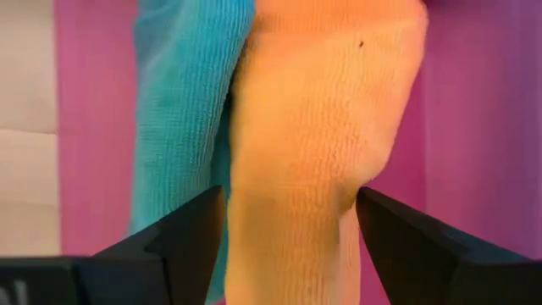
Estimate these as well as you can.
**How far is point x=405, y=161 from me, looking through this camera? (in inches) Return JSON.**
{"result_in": 6.5}

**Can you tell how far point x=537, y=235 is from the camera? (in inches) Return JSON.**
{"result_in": 6.3}

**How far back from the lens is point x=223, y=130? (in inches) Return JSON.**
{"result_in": 4.7}

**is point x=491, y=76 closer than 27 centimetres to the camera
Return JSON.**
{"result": true}

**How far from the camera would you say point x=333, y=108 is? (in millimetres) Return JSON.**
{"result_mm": 105}

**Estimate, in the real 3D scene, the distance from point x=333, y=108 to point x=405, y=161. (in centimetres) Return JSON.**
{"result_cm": 8.7}

